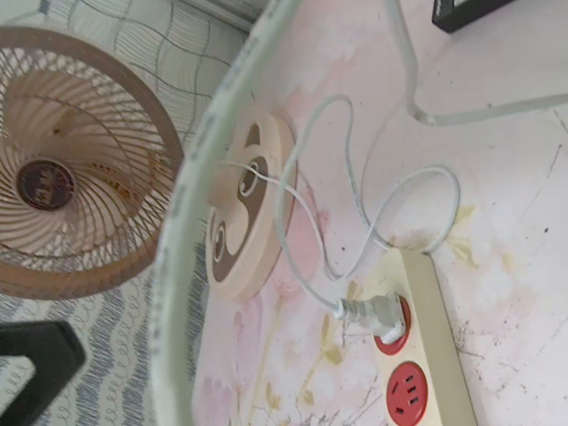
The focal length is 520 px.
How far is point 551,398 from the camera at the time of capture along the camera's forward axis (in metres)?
0.241

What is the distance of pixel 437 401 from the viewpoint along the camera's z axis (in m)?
0.276

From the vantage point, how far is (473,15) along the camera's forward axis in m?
0.365

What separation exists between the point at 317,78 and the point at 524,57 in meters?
0.296

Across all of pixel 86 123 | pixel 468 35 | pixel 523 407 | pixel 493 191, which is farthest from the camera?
pixel 86 123

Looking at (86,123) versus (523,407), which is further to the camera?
(86,123)

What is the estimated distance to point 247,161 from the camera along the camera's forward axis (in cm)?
64.3

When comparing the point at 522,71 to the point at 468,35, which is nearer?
the point at 522,71

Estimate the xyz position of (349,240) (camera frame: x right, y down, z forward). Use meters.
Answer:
(0.060, 0.024, 0.453)

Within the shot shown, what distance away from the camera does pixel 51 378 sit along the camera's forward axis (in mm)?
183

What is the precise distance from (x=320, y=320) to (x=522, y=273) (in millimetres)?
224

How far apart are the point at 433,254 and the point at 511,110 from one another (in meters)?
0.101

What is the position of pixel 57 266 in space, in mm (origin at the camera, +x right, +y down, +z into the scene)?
(-215, 53, 558)

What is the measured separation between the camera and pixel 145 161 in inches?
21.39

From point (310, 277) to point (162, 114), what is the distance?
197 millimetres

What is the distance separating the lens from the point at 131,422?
0.741 m

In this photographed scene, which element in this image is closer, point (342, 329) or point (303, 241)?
point (342, 329)

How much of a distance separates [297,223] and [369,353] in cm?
19.4

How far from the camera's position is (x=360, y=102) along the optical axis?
0.494 meters

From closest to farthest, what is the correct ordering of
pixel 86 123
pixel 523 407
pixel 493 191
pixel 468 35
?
1. pixel 523 407
2. pixel 493 191
3. pixel 468 35
4. pixel 86 123

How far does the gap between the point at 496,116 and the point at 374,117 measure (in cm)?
15.0

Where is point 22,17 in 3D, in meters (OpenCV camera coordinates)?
(-0.316, -0.221, 0.753)

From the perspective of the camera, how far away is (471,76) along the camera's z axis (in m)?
0.359
